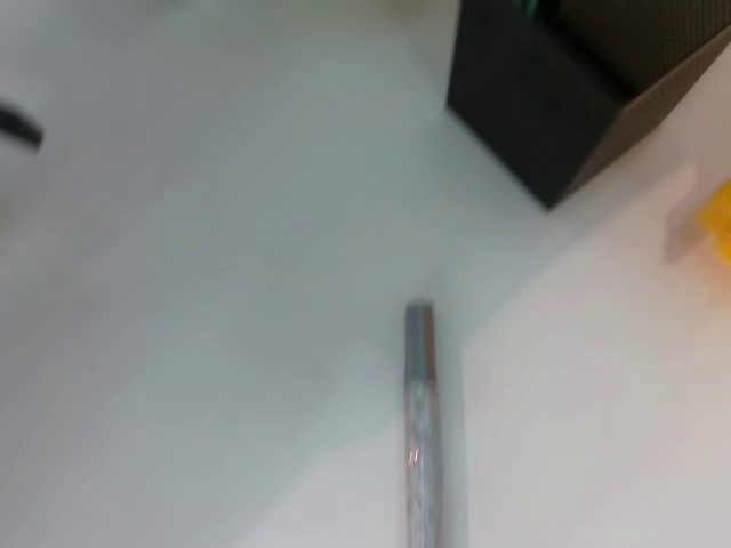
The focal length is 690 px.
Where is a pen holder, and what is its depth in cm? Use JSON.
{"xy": [572, 93], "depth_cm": 22.3}
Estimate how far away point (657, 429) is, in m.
0.290
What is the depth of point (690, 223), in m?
0.309
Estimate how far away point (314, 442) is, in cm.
29.2
